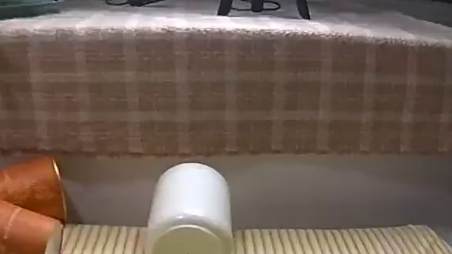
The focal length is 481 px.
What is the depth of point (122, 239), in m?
0.446
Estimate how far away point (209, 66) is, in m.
0.451
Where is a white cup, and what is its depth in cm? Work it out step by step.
Position in the image: (189, 225)
Opposite edges: (146, 224), (231, 224)
Size in pixels = 231 - 146 = 85 px
True size ≈ 6.5 cm
Depth = focal length × true size / size in pixels = 481 × 6.5 / 85 = 36.8 cm
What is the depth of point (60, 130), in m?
0.478
